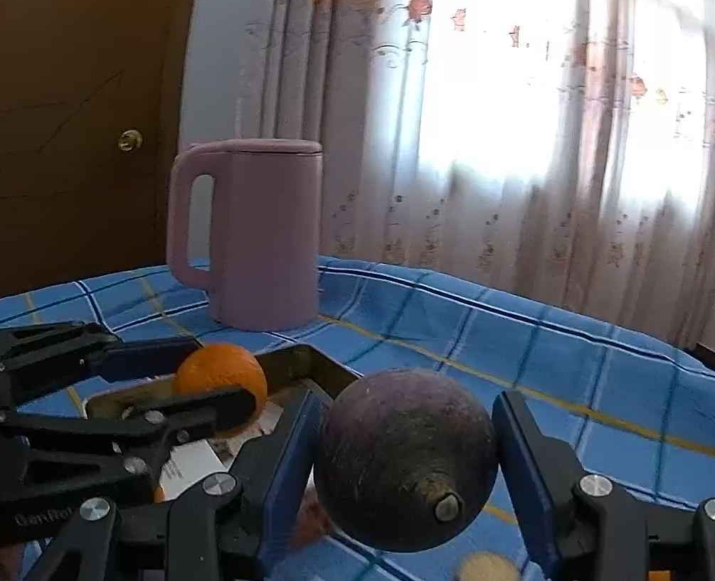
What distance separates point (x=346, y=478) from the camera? 9cm
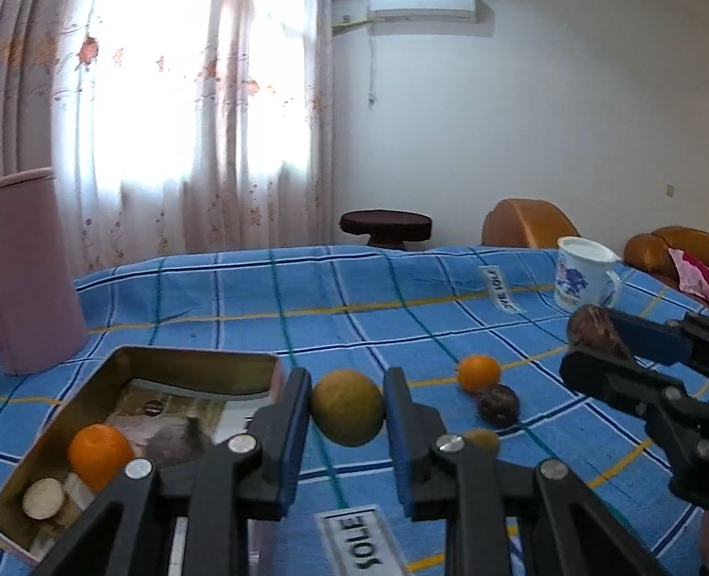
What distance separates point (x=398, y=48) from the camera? 218cm
